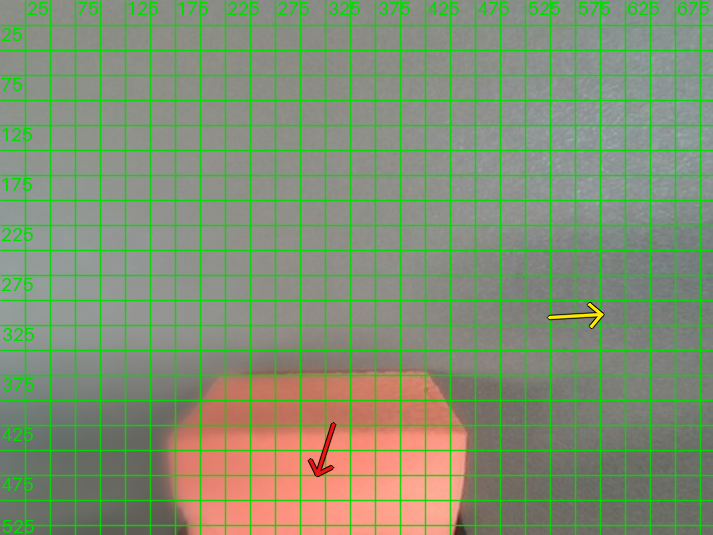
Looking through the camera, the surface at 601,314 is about 176 mm away.
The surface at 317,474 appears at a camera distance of 124 mm.
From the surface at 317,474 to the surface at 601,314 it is 96 mm.
